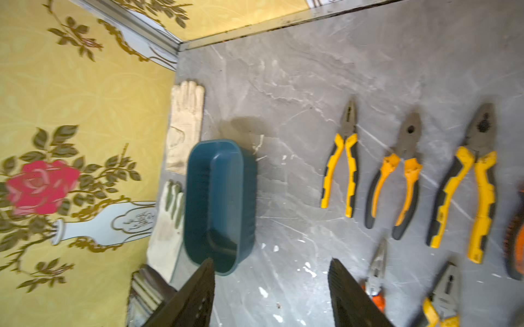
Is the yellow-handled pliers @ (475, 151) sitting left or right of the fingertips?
Right.
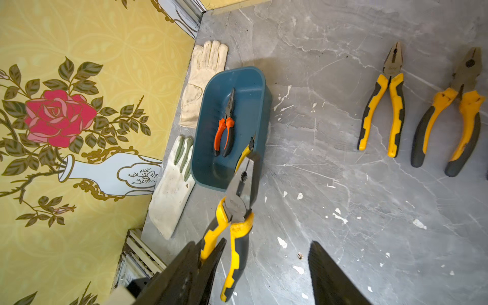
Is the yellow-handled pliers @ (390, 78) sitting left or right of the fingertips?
Right.
